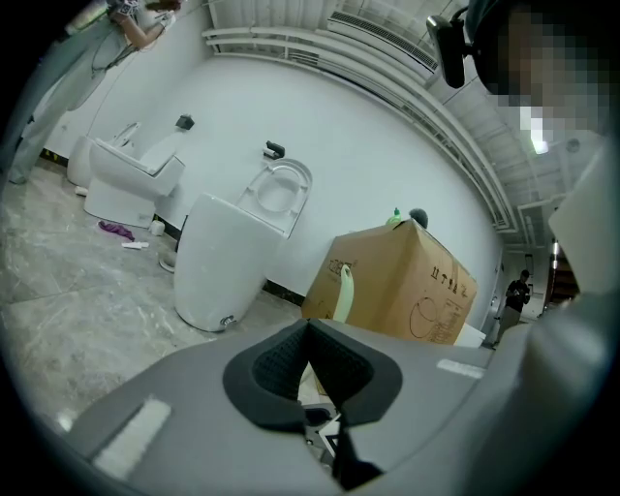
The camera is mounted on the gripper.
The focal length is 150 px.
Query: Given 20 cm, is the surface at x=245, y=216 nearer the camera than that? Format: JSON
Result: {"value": false}
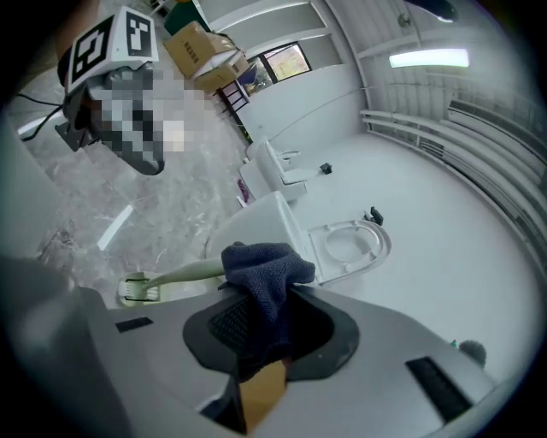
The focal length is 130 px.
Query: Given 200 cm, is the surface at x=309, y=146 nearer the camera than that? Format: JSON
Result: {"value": false}
